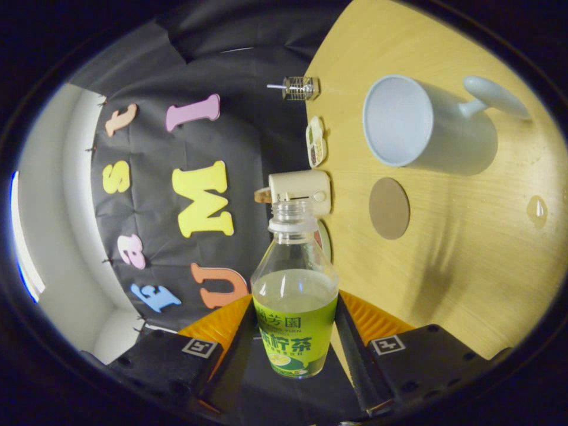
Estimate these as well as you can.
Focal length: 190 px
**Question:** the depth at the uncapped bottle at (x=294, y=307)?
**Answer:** 3.9 in.

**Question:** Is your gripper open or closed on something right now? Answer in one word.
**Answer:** Closed

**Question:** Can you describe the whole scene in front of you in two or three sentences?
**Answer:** A clear drink bottle with a green label is between my gripper's fingers, in front of a light wooden table. On the table are a large pale mug, a smaller cream cup, a round brown coaster-like disc and a few small items. Behind the table, colourful letters are attached to a black sheet.

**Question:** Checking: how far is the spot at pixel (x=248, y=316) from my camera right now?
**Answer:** 4.2 in.

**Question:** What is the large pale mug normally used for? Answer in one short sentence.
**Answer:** It is used for drinking beverages such as coffee or tea.

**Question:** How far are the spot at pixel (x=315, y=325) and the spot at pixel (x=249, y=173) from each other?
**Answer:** 28.8 in.

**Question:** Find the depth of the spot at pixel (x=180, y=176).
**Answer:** 30.1 in.

